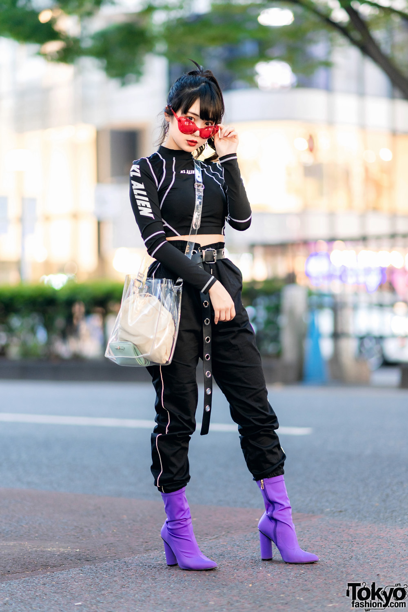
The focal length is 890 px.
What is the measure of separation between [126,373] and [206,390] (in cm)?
944

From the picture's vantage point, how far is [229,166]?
348 cm

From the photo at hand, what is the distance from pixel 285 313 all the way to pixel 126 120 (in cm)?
2182

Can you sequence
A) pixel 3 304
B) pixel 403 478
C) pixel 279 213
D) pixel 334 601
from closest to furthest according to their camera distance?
pixel 334 601
pixel 403 478
pixel 3 304
pixel 279 213

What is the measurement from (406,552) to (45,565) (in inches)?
58.7

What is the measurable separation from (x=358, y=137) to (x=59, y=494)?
91.4 ft

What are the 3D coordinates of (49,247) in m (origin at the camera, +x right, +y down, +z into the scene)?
(-6.28, -2.39, 35.94)

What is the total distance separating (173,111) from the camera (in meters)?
3.49

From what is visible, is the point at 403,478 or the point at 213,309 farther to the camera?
the point at 403,478

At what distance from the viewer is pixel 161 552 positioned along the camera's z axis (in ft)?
12.8

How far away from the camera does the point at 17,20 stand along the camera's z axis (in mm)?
13594

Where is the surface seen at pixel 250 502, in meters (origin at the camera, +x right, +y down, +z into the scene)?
(0.26, 1.10, 4.98)

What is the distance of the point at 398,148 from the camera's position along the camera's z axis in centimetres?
3262

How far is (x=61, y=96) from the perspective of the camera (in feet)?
115

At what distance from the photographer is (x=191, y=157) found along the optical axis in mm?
3588

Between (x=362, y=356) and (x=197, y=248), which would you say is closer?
(x=197, y=248)

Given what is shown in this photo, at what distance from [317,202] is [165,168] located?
27.6 meters

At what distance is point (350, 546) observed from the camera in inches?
149

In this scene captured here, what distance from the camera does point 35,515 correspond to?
4676mm

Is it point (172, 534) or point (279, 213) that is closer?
point (172, 534)

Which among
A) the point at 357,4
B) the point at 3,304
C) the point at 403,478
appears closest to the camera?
the point at 403,478

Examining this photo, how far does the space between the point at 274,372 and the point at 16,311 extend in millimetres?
4536

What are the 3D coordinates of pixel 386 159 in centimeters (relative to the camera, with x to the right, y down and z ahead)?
(665, -531, 3219)
